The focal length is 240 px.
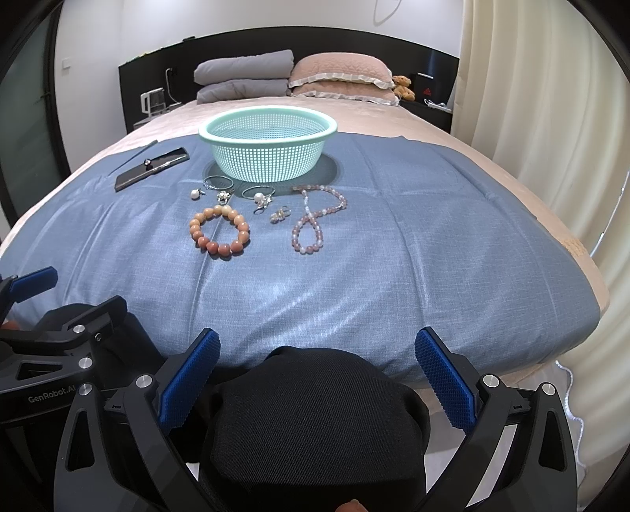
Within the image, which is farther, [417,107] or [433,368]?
[417,107]

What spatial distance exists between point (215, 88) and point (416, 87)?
4.675 feet

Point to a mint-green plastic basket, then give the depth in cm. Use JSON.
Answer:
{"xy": [268, 148], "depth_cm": 24.7}

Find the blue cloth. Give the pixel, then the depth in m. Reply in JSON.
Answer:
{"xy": [394, 244], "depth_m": 0.231}

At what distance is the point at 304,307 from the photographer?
0.610 feet

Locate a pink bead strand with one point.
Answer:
(312, 222)

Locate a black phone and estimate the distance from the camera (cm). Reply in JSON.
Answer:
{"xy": [152, 168], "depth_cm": 34.2}

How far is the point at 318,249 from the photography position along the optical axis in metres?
0.222

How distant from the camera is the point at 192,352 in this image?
8.3 centimetres

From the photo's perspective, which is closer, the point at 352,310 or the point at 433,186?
the point at 352,310

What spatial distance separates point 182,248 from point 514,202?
21.58 inches

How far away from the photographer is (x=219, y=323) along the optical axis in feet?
0.576

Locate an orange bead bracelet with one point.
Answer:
[219, 232]

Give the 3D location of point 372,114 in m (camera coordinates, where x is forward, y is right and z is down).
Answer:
(0.790, 0.222, -0.568)

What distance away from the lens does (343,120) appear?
0.637 meters

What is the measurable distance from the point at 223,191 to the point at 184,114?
0.970 metres

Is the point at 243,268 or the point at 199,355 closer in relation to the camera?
the point at 199,355

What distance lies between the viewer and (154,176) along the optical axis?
0.328 m

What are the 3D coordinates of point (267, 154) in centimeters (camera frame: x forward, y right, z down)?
(25.8, -5.4, -12.4)

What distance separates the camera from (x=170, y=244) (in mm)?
217

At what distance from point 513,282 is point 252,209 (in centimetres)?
30.4

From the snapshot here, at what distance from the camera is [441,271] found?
211 millimetres
